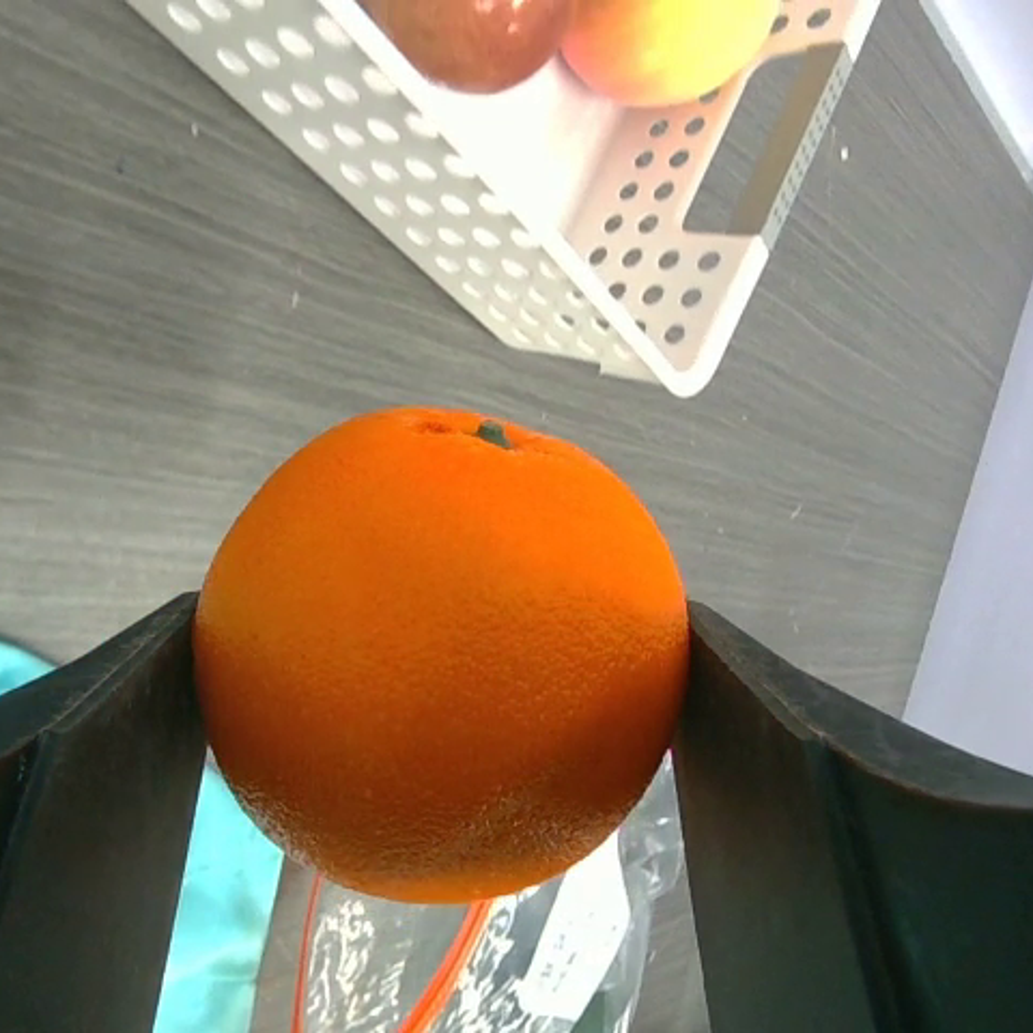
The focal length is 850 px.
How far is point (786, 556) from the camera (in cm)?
53.9
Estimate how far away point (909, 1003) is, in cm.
7.1
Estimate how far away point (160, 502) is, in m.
0.25
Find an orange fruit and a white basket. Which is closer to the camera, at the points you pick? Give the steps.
Orange fruit: pixel (442, 625), depth ≈ 10.5 cm
White basket: pixel (590, 205), depth ≈ 33.2 cm
Compare the depths: 10.5 < 33.2
Closer: orange fruit
